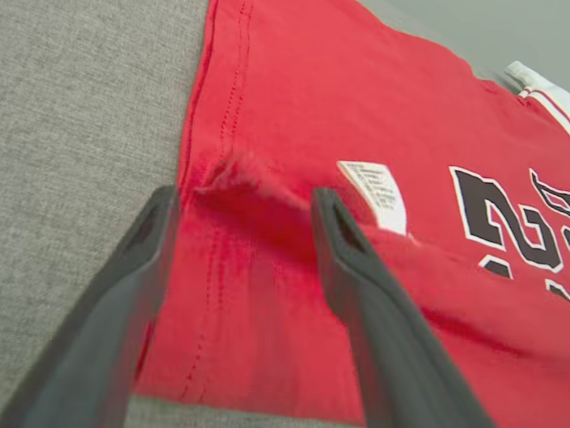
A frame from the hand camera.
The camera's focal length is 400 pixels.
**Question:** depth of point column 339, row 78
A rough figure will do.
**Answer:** about 21cm

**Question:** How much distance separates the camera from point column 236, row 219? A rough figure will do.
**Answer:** about 14cm

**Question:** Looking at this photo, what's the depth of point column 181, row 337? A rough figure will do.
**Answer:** about 11cm

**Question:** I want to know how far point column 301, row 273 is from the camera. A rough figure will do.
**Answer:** about 14cm

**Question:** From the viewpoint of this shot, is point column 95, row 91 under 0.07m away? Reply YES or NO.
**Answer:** NO

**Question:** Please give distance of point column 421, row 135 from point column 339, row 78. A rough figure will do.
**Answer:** about 6cm

